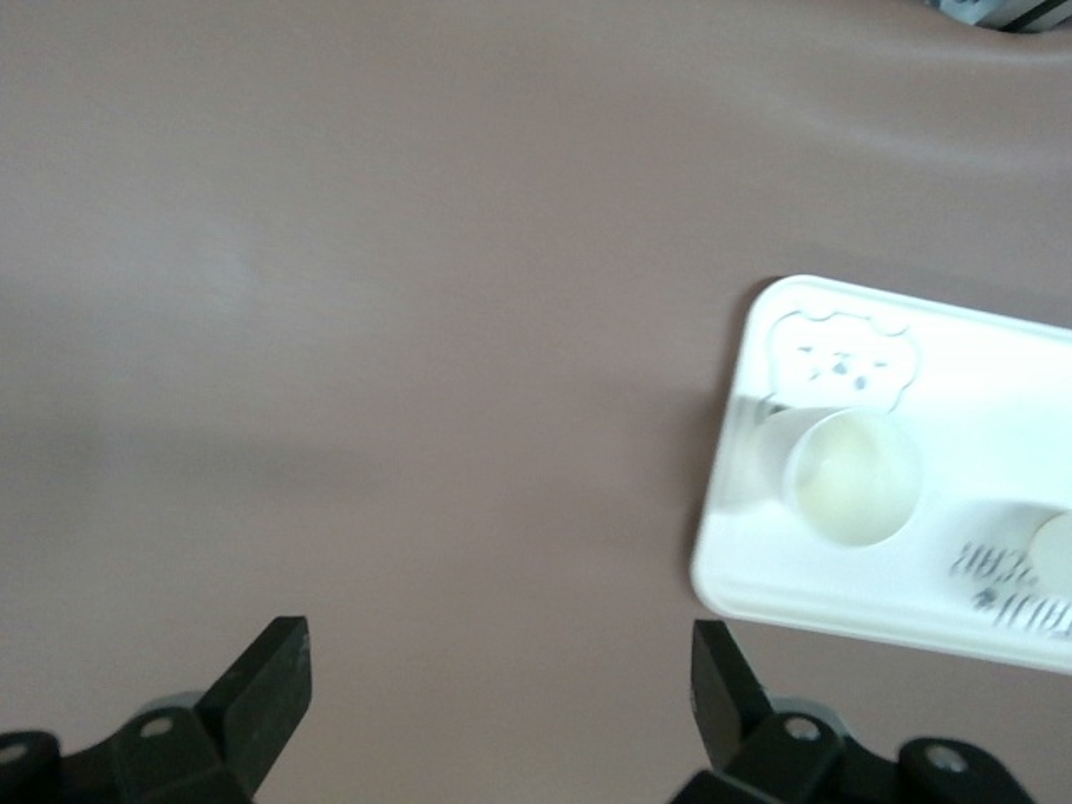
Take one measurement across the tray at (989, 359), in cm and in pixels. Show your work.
Physical size ≈ 22.5 cm
Edges: (877, 640), (934, 302)
Size in the image = √((934 - 877)² + (640 - 302)²) = 343 px
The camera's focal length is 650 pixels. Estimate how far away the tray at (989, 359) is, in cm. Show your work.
Distance = focal length · physical size / size in the image = 650 · 22.5 / 343 = 42.6 cm
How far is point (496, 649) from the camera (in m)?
0.42
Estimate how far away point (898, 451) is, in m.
0.42
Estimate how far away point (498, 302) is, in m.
0.40
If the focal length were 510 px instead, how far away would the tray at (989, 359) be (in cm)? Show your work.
Distance = focal length · physical size / size in the image = 510 · 22.5 / 343 = 33.5 cm
